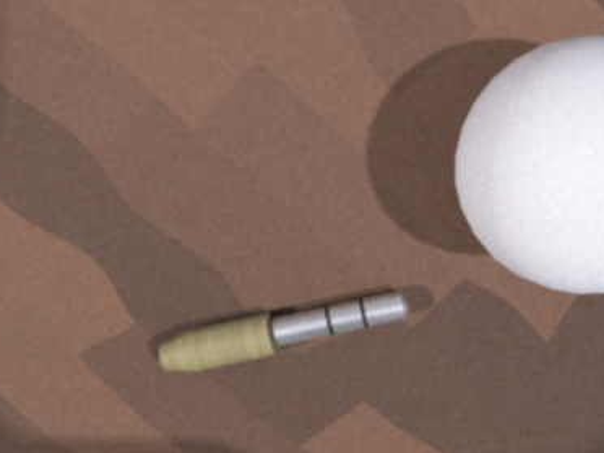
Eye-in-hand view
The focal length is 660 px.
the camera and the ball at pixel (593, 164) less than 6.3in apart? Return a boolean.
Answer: true
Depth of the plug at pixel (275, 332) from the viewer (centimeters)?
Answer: Around 14.2cm.
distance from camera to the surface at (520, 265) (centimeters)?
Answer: Its depth is about 10.9cm.
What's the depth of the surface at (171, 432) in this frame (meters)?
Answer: Looks like 0.158m.
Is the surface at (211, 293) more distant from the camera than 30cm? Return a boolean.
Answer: false
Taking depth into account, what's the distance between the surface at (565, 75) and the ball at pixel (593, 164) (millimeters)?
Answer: My estimate is 15mm.
